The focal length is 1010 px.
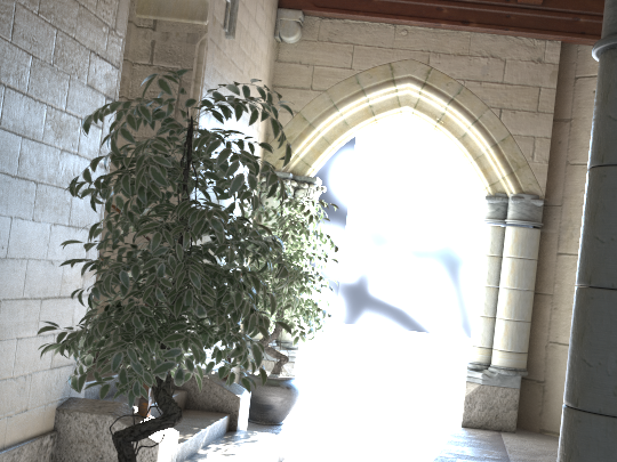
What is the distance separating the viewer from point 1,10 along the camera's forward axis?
324cm

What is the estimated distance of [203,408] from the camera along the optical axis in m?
5.58

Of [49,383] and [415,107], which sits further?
[415,107]

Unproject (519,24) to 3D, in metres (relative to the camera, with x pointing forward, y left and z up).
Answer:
(7.35, -1.55, 1.52)

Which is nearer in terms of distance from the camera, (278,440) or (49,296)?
(49,296)

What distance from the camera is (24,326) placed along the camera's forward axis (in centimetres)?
367

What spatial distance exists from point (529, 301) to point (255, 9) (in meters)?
2.87

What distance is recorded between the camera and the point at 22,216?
11.6 ft

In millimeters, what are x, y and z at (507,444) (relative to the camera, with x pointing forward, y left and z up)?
(6743, -1347, -1448)

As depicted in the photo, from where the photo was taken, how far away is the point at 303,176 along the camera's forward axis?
25.5 ft

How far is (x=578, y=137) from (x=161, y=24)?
3357 mm

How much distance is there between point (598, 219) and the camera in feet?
6.12

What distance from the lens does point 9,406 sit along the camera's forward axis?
142 inches

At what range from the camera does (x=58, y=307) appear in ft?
13.0

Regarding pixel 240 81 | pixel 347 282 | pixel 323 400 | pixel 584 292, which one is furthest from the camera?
pixel 347 282

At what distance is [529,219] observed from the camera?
7.37 meters

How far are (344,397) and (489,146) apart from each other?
248 centimetres

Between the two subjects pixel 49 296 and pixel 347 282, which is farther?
pixel 347 282

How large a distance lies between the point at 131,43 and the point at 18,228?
237cm

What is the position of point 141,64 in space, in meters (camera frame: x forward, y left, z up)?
(5.71, 0.91, 0.92)

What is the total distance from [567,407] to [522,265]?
557 centimetres

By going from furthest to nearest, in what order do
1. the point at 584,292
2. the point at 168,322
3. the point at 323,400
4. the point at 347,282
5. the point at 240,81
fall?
1. the point at 347,282
2. the point at 323,400
3. the point at 240,81
4. the point at 168,322
5. the point at 584,292

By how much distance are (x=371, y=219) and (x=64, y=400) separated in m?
5.57
